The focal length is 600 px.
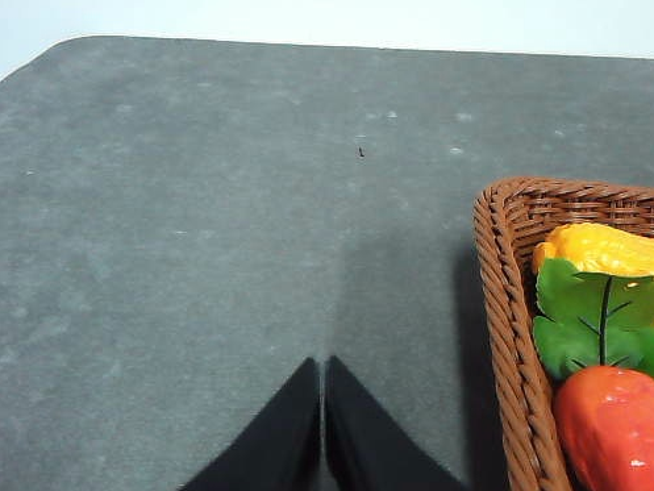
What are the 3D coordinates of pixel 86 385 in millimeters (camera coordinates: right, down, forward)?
(-110, 64, 277)

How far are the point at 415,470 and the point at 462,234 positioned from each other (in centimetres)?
31.9

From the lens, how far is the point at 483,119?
1.800 feet

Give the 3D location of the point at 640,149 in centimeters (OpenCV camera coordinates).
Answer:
(26.5, -8.1, 50.5)

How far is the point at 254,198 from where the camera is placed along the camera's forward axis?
420 millimetres

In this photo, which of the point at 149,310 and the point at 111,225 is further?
the point at 111,225

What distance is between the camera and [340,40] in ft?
2.356

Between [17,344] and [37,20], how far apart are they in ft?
1.839

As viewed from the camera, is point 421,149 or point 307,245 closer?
point 307,245

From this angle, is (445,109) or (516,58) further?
(516,58)

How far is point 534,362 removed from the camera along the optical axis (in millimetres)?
218

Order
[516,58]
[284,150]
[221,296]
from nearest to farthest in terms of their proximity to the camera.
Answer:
[221,296] → [284,150] → [516,58]

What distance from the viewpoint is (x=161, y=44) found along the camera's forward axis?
718mm

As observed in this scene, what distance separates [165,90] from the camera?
1.929ft

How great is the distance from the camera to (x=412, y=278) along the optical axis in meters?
0.351

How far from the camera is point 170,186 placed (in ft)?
1.406

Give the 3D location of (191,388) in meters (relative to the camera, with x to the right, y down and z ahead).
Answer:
(-0.062, 0.066, 0.277)

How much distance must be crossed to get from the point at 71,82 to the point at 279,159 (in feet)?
0.899

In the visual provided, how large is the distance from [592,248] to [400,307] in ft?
0.337

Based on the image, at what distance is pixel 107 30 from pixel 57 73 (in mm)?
122

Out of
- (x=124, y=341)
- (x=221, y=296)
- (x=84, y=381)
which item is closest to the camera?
(x=84, y=381)

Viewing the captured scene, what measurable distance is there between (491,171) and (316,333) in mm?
229

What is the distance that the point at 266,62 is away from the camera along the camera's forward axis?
0.673 meters
